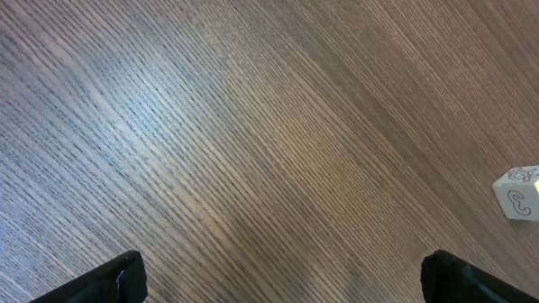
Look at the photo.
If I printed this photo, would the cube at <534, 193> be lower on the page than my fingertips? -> no
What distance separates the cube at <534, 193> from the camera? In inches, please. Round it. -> 8
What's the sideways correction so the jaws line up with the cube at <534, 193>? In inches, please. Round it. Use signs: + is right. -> 7
